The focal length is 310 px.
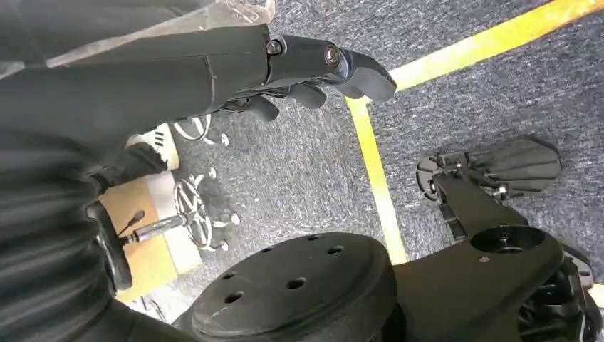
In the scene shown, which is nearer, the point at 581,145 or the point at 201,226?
the point at 581,145

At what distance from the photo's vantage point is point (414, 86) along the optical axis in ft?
2.08

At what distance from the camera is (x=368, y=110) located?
2.388 feet

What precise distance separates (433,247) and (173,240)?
4.297ft

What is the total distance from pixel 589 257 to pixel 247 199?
100.3cm

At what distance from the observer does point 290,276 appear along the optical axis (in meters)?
0.15

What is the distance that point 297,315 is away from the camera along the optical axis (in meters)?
0.12

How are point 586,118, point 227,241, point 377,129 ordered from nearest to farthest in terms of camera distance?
point 586,118 → point 377,129 → point 227,241

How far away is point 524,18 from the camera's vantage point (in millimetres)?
482

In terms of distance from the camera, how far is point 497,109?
0.54 metres

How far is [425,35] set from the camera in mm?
591

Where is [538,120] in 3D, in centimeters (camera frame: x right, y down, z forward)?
(38.8, -8.8, 50.6)

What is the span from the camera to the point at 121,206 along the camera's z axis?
52.57 inches

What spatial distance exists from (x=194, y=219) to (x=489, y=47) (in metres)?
1.35

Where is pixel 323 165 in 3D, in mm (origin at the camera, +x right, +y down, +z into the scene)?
(48, -20, 889)

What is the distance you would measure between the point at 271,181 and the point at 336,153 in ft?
1.08

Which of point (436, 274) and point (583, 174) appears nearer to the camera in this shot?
point (436, 274)

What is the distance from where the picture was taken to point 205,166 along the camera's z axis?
1.35 meters

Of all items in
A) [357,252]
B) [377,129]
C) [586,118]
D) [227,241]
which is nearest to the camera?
[357,252]

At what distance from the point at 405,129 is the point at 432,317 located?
22.10 inches

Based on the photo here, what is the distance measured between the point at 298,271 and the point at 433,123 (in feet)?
1.85

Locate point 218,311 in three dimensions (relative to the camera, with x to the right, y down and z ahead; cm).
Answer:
(-4.3, 6.6, 14.5)

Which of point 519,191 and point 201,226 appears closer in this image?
point 519,191
